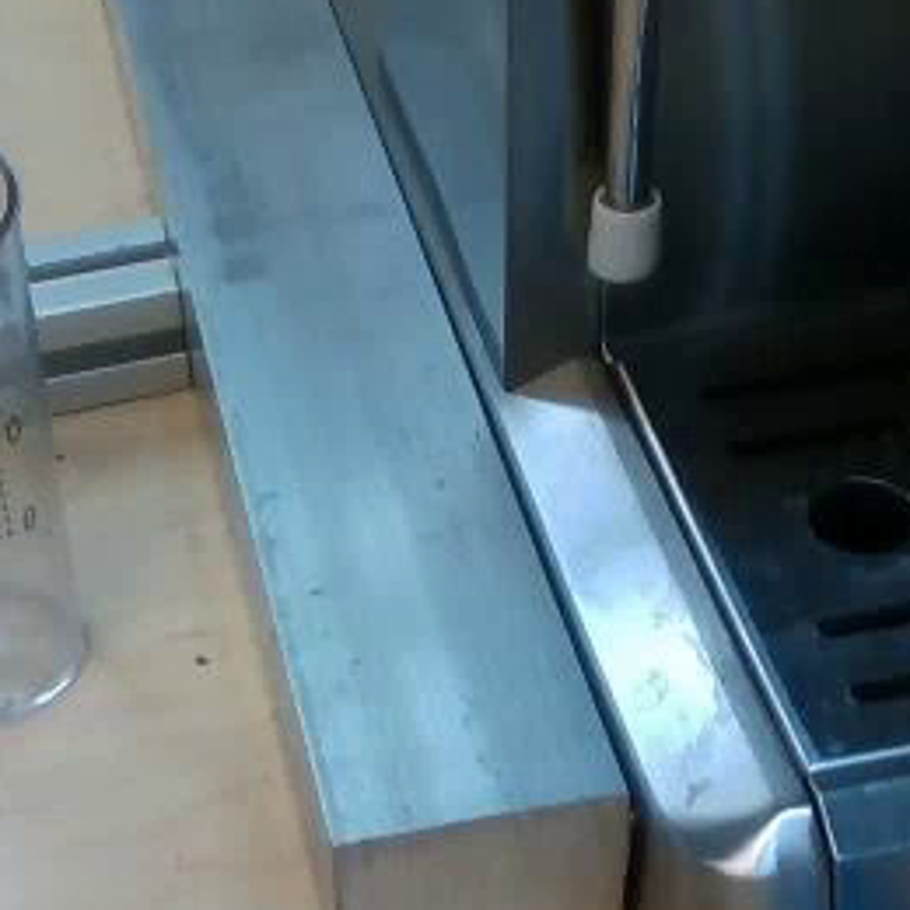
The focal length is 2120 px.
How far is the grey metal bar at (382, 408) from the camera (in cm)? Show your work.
True size ≈ 5.2 cm
Endpoints: (222, 447), (474, 387)
Apparent size = √((474 − 222)² + (447 − 387)²) = 259 px
Depth = focal length × true size / apparent size = 2120 × 5.2 / 259 = 42.6 cm
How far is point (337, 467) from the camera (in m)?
0.411
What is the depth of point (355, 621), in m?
0.384
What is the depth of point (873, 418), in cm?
39.5
